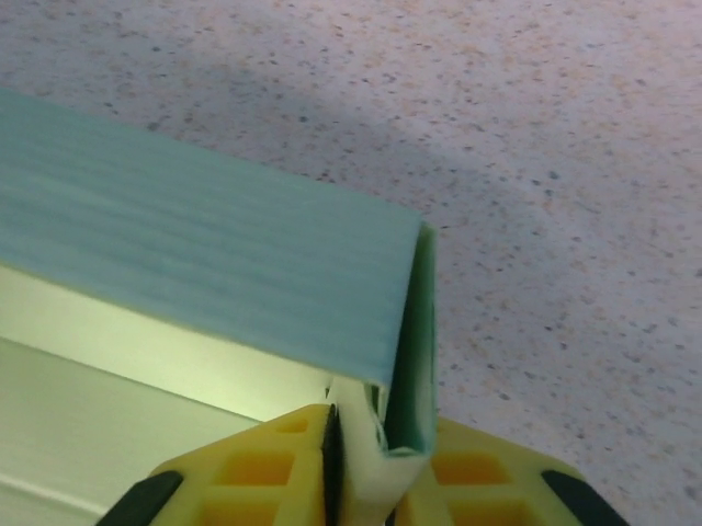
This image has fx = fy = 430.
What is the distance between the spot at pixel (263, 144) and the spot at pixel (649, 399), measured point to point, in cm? 18.3 centimetres
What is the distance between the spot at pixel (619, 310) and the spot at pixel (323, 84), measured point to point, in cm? 15.6 centimetres
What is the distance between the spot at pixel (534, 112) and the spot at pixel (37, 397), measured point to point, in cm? 22.4 centimetres
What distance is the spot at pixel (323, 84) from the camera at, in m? 0.189 metres
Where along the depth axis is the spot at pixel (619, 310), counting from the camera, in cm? 17.0 centimetres
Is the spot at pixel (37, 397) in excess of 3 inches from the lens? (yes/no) Yes
